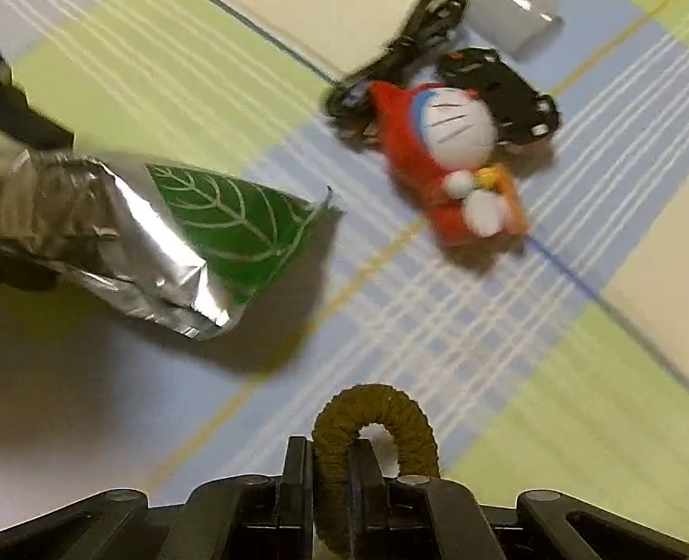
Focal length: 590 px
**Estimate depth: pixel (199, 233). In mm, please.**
179 mm

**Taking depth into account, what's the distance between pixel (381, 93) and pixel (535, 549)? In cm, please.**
17.7 cm

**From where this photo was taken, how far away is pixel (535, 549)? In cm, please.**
7.9 cm

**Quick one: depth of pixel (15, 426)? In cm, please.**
20.3 cm

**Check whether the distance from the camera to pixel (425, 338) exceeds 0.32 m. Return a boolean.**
false

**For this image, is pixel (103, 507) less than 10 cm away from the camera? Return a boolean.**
true

